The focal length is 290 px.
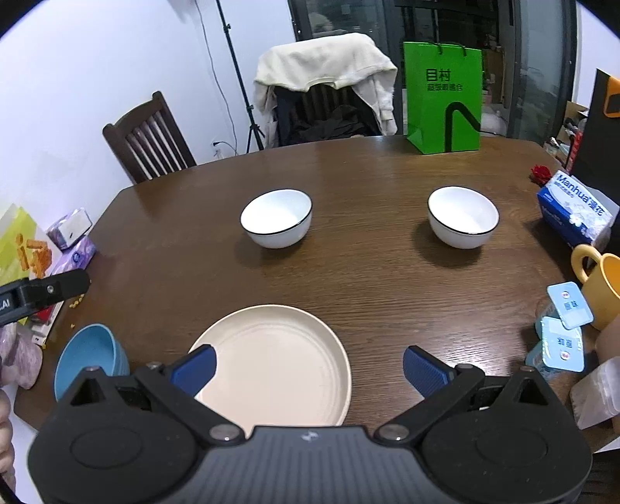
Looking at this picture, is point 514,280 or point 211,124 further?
point 211,124

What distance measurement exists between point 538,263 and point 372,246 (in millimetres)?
287

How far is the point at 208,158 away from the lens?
4.987 ft

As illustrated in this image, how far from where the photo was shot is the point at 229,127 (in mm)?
1721

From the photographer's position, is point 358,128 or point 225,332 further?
point 358,128

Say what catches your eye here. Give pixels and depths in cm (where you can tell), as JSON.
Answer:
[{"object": "yellow mug", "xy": [599, 283]}, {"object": "blue tissue pack", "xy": [577, 211]}, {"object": "cream plate", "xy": [279, 365], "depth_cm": 33.0}, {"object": "blue bowl", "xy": [91, 359], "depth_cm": 35.2}, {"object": "brown table", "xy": [368, 279], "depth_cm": 40.1}, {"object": "green paper bag", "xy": [444, 97], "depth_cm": 49.4}]

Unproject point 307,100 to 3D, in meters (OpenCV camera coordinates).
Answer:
(-0.015, -0.878, 1.217)

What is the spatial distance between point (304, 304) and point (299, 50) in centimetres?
124.8

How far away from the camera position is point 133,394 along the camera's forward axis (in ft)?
0.248

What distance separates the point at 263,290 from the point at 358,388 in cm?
19.8

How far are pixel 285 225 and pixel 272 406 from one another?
297 mm

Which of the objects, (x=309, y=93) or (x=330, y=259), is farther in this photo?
(x=309, y=93)

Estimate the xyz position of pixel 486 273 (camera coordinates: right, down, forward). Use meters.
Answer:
(0.259, -0.011, 0.371)

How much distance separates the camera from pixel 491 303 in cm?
34.0

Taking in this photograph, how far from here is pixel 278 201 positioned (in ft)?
1.572

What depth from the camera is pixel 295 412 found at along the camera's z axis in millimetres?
295

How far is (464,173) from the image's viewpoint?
21.04 inches

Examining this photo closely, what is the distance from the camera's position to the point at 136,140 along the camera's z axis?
0.854m
